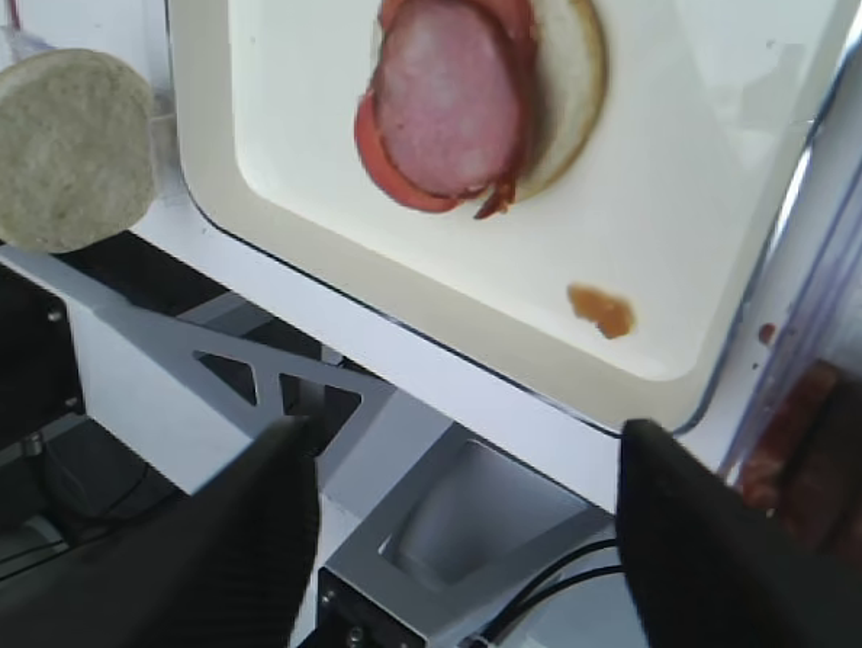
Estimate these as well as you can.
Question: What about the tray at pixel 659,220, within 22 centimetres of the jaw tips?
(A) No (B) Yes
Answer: B

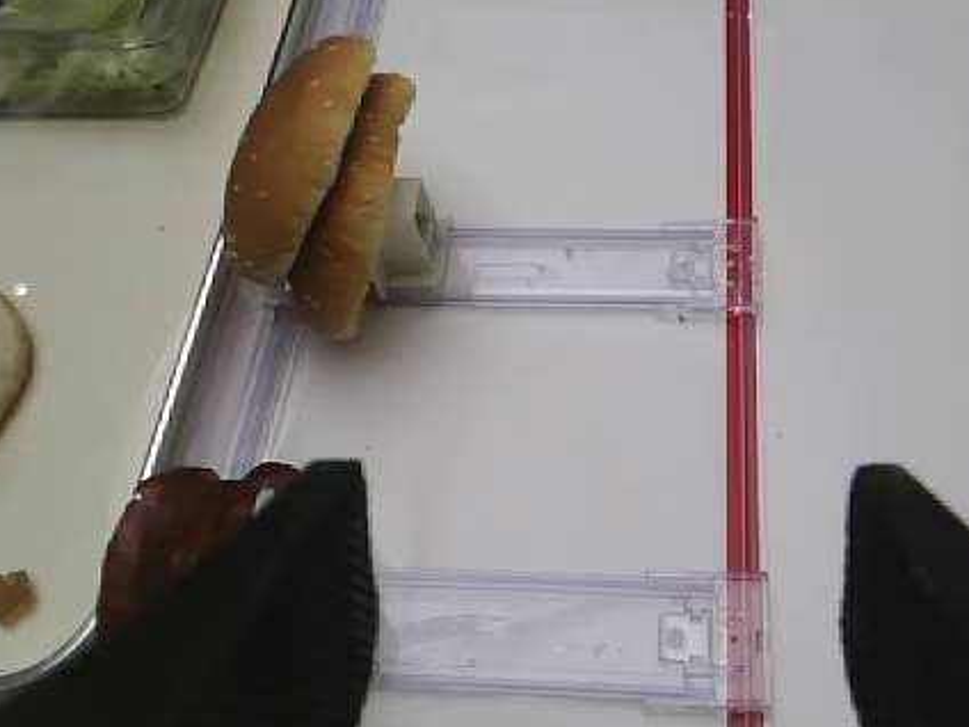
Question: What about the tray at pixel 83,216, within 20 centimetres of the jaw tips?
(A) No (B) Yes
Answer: A

